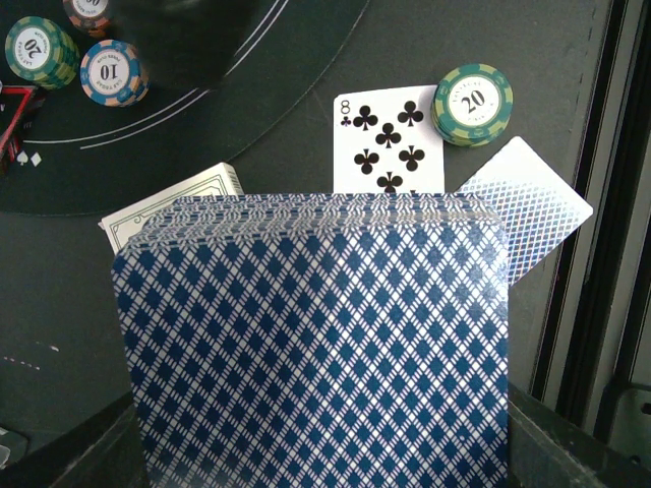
- Which of the spot at pixel x=186, y=244 or the spot at pixel x=50, y=177 is the shorter distance from the camera? Reply in plain English.
- Pretty sure it's the spot at pixel x=186, y=244.
- I'd like to know the distance between the spot at pixel x=208, y=260 and the spot at pixel x=311, y=230. Use cm. Reply in plain English.
- Estimated: 1.7 centimeters.
- Tell me which of the spot at pixel x=208, y=260 and the spot at pixel x=512, y=183 is more distant from the lens. Reply in plain English.
- The spot at pixel x=512, y=183 is the more distant one.
